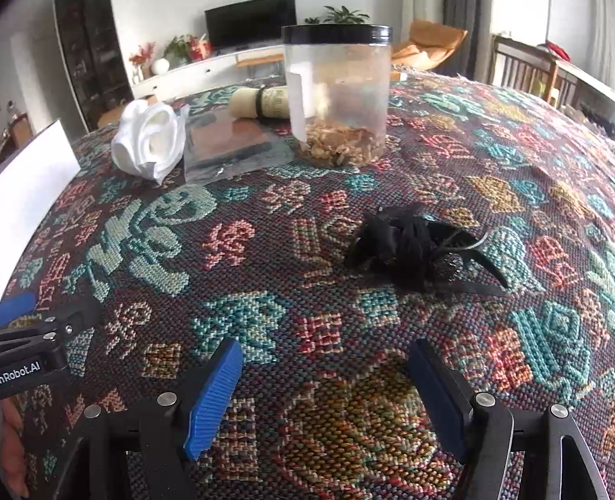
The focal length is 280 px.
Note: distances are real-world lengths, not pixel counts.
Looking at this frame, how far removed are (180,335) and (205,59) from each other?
2930 millimetres

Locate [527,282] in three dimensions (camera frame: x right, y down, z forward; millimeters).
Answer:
(135, 17, 132)

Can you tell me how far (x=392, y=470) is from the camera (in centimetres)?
8.0

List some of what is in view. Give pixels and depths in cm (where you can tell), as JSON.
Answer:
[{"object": "black lid", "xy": [337, 35], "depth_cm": 14.3}, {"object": "rolled white towel", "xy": [150, 137], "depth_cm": 21.0}, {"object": "clear plastic bag", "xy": [232, 146]}]

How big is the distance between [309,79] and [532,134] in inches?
14.13

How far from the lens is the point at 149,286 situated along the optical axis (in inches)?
6.22

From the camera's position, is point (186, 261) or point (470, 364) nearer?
point (470, 364)

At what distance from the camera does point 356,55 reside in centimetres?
15.4

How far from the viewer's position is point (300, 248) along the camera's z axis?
16.7 cm

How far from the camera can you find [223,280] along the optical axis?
0.16 m

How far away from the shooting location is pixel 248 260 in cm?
16.5

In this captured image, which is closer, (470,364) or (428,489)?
(428,489)

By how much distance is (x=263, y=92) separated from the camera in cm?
28.0

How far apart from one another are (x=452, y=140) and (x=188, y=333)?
298 mm

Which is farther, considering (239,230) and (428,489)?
(239,230)

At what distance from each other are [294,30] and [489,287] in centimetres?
21.0

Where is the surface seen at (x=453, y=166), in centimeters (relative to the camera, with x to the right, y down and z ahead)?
(13.1, -7.8, 22.1)

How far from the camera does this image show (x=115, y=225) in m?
0.21
